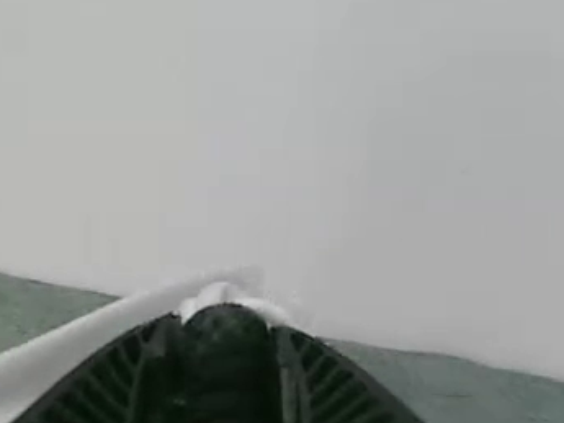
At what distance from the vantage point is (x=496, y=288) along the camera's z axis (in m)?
0.491

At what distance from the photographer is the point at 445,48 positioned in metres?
0.430

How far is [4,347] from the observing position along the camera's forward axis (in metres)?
0.435

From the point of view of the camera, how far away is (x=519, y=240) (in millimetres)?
474

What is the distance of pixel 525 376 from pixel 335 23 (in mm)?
259

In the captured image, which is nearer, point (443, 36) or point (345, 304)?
point (443, 36)

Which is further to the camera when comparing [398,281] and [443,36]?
[398,281]

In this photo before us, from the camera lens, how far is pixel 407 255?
0.488m

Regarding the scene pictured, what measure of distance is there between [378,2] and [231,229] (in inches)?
6.88

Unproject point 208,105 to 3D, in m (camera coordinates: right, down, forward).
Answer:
(-0.046, -0.067, 0.460)

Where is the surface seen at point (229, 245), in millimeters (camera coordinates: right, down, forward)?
(-35, 23, 498)

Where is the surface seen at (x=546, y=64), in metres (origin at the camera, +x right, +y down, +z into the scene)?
(0.154, -0.085, 0.427)

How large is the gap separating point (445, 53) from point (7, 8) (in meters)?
0.265

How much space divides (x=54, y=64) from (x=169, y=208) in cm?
11.6

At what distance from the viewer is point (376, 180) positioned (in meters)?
0.469

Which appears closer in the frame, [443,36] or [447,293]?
[443,36]

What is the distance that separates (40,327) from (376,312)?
220 millimetres

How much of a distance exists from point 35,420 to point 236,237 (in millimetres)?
402

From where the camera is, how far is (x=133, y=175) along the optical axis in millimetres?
483

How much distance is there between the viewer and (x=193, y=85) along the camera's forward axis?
0.456m

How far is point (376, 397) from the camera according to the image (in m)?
0.108
